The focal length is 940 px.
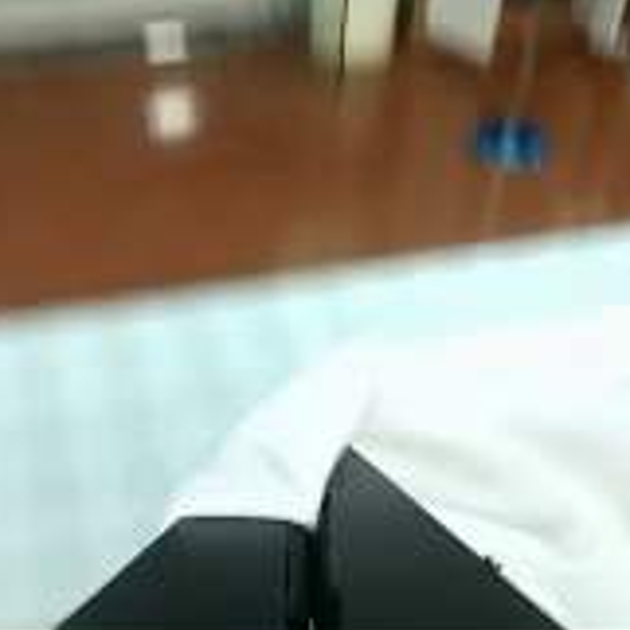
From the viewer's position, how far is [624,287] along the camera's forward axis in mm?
1037

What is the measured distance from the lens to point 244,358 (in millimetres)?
925

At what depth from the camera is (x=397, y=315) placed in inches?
38.80

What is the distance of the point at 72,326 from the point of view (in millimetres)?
942

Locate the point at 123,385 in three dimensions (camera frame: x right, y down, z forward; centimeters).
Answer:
(-18.1, 6.7, 88.8)

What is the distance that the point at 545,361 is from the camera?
94.7cm

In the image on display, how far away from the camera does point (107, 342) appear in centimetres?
93.0

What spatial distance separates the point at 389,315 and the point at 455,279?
0.098 metres

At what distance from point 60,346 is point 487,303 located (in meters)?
0.444

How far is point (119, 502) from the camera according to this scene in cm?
78.6

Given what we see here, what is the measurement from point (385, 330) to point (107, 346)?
0.915 feet

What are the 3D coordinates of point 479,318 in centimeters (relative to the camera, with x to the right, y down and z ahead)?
(17.3, 0.4, 98.9)

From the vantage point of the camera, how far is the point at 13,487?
2.598 ft

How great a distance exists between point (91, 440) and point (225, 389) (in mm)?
133

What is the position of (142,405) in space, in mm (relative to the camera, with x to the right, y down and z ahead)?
(-159, 84, 873)

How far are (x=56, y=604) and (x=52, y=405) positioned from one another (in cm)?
21.2

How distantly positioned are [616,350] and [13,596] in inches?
24.52

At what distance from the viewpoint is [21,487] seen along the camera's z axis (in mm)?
793
